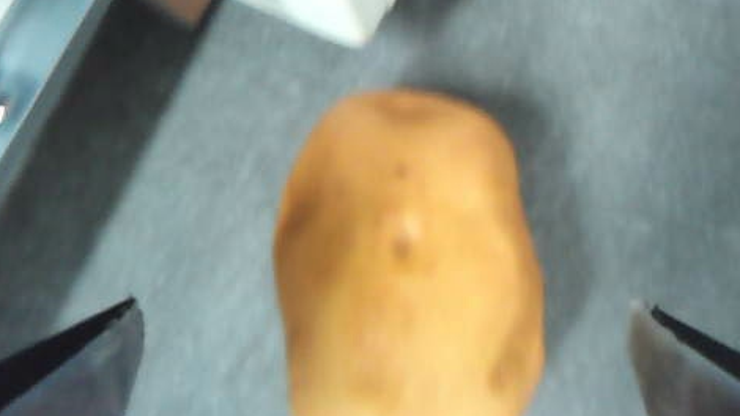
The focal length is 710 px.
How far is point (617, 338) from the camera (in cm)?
19.4
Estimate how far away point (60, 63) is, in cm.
17.8
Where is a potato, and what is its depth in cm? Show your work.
Position in the image: (410, 287)
Edge pixels: (281, 308), (542, 277)
Size in pixels = √((542 − 281)² + (308 − 277)²) = 263 px
Physical size ≈ 5.8 cm
Distance from the camera = focal length × physical size / size in pixels = 710 × 5.8 / 263 = 15.7 cm
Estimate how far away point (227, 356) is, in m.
0.203
